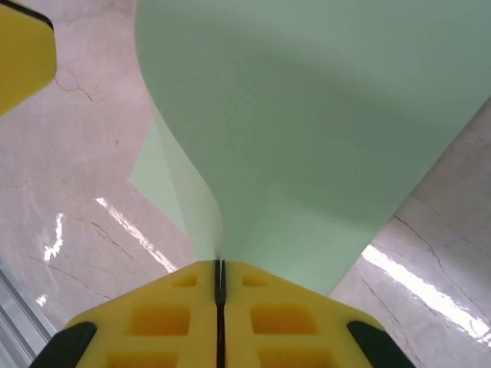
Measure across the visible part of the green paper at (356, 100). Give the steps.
Physical span: about 11.8 cm
Edges: (154, 100), (484, 100)
Span in pixels = 484 - 154 = 330 px
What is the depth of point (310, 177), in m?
0.13
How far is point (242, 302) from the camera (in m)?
0.07
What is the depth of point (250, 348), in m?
0.06
